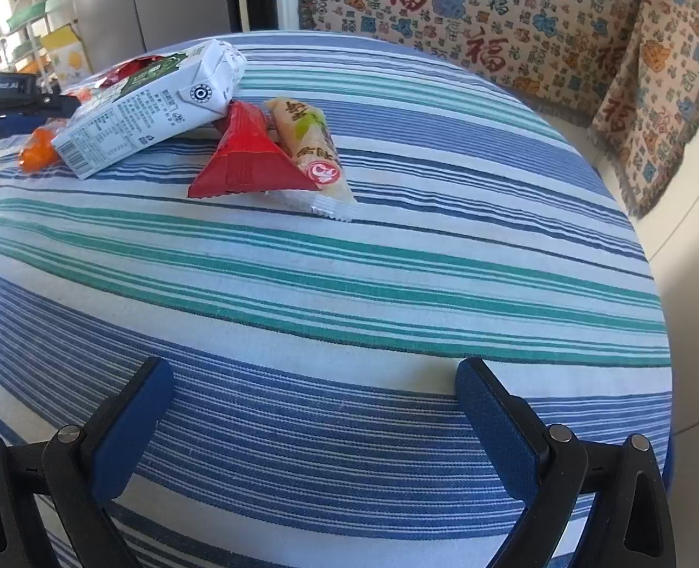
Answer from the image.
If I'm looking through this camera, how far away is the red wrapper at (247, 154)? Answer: approximately 0.121 meters
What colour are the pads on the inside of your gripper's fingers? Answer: The pads are dark blue.
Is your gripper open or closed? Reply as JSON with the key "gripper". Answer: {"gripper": "open"}
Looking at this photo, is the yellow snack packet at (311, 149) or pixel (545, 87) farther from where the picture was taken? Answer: pixel (545, 87)
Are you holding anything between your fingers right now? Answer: No, nothing.
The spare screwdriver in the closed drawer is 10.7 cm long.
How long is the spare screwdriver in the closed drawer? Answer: 10.7 cm
